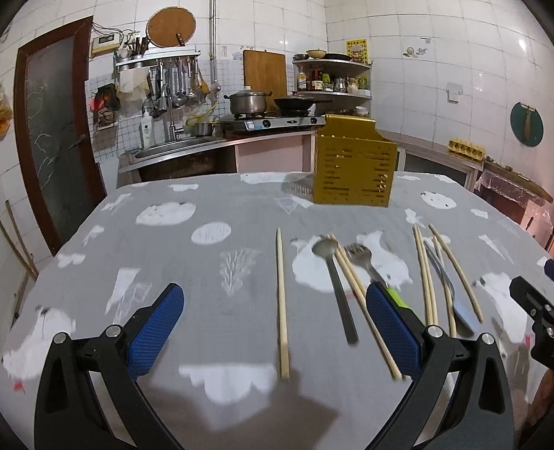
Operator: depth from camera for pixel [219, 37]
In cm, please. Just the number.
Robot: 120
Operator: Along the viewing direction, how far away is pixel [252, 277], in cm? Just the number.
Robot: 25
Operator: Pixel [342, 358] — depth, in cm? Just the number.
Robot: 16
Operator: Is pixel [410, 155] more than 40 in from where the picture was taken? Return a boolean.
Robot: true
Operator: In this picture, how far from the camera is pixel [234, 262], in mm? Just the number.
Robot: 270
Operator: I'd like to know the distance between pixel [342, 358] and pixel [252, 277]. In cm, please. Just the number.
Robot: 13
